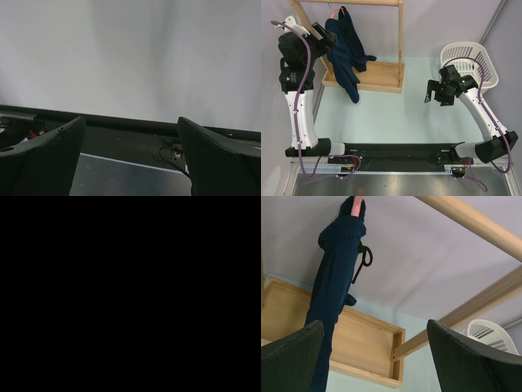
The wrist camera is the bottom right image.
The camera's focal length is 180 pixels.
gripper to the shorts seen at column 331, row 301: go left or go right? left
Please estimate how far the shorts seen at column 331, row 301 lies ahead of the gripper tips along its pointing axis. approximately 7.3 centimeters
